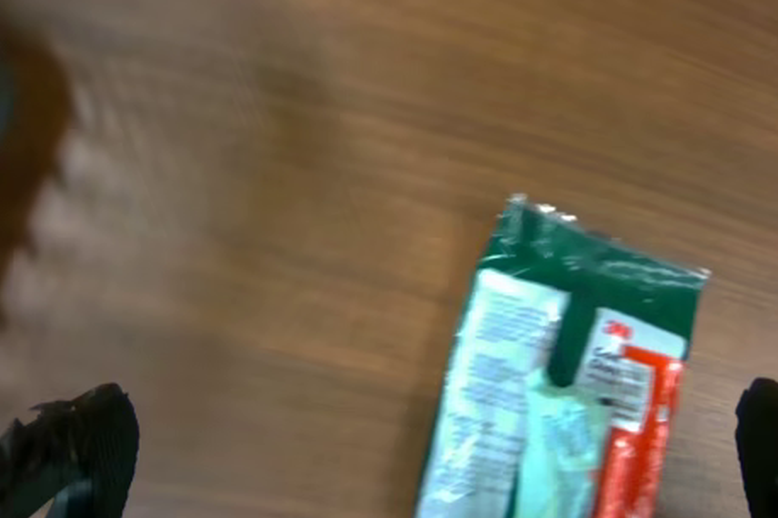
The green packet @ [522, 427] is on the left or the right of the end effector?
For the green packet @ [522, 427], it's right.
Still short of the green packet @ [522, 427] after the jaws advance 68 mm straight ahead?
yes
